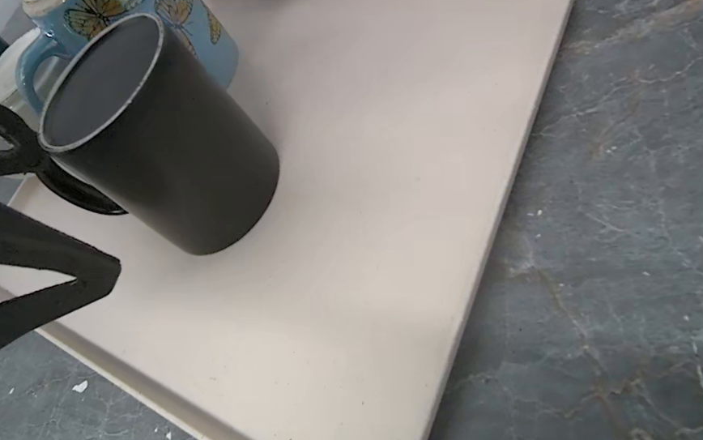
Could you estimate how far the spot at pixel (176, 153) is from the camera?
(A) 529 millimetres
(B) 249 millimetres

B

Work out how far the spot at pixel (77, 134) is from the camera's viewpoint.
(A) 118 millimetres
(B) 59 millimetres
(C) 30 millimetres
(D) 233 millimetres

D

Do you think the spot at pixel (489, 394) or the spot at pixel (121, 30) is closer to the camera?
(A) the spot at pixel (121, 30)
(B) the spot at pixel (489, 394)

B

